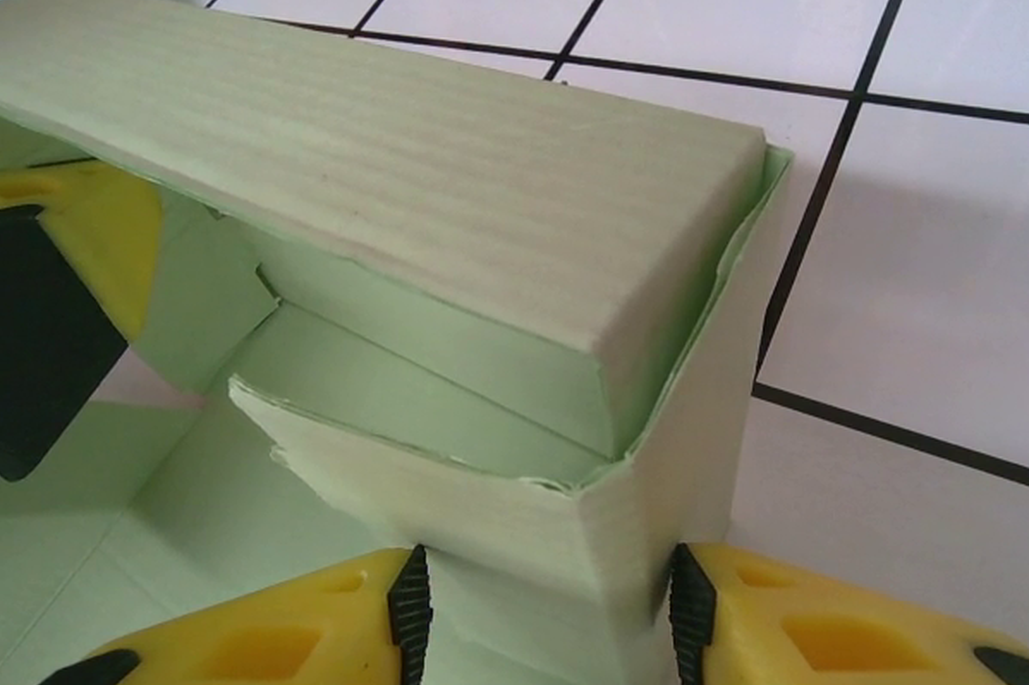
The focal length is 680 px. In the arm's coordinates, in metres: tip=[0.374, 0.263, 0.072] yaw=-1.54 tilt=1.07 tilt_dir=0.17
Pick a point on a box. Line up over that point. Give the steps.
Box: pixel (548, 493)
Spot straight below the gripper: (550, 583)
Offset right in the picture ≈ 0.008 m
Offset up in the picture ≈ 0.000 m
Picture right, in the arm's axes = (cos(yaw), sin(yaw)) = (cos(-1.54), sin(-1.54)) = (0.031, -1.000)
Picture up, in the arm's axes = (-sin(yaw), cos(yaw)) = (1.000, 0.031)
Move = offset right * picture right + offset up * picture up = 0.008 * (0.031, -1.000) + 0.000 * (1.000, 0.031) = (0.000, -0.008) m
Target = tip + move = (0.374, 0.263) + (0.000, -0.008) = (0.374, 0.255) m
Distance to move = sqrt(0.000^2 + (-0.008)^2) = 0.008 m
Lined up already (within 0.02 m)? 0.008 < 0.02, so yes
